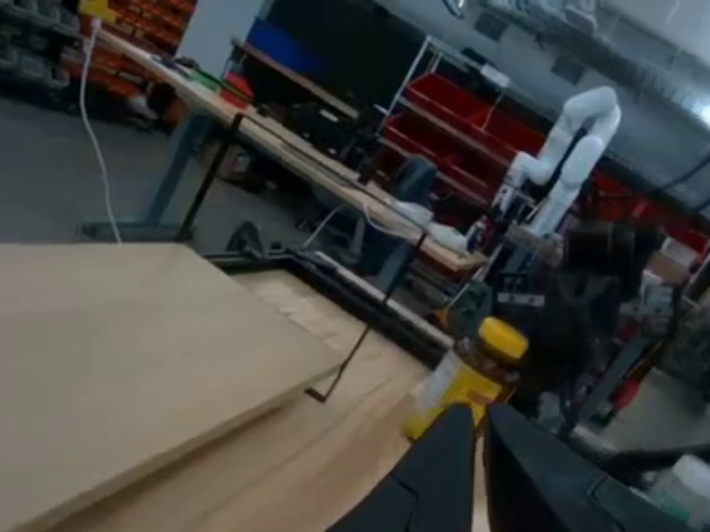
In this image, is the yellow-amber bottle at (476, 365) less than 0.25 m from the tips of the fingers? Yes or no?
No.
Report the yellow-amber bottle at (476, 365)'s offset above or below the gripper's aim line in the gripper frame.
Down 0.157 m.
